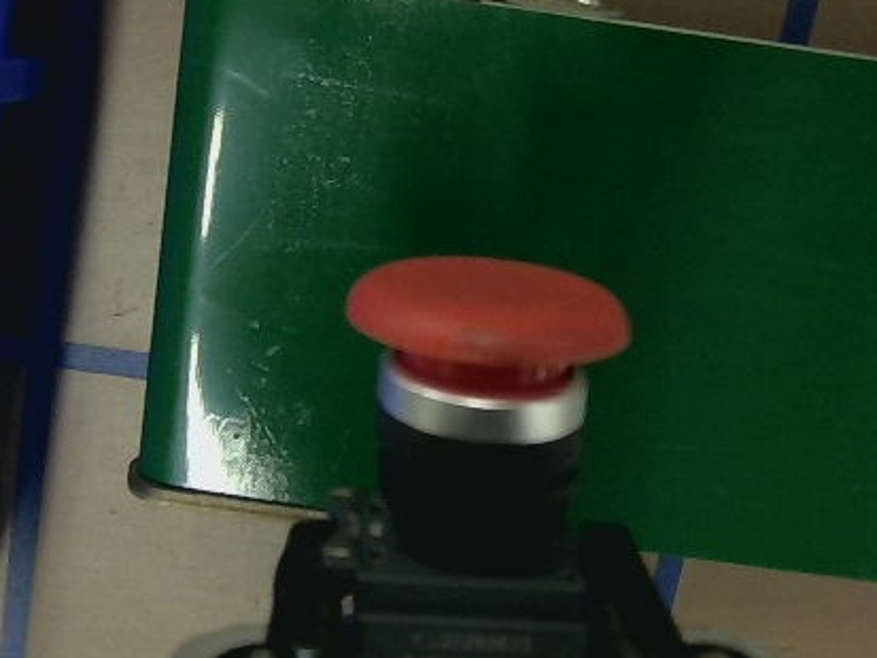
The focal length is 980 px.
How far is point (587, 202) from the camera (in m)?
0.276
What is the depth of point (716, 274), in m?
0.280
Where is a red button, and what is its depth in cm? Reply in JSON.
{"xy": [514, 317], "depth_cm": 14.0}
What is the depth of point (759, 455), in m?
0.288
